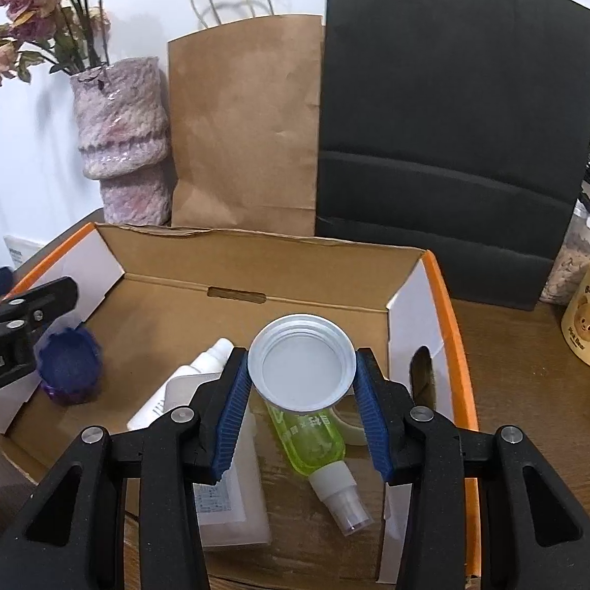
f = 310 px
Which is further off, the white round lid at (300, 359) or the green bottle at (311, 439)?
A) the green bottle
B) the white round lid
A)

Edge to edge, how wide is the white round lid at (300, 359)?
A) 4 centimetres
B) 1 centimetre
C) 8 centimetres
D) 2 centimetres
A)

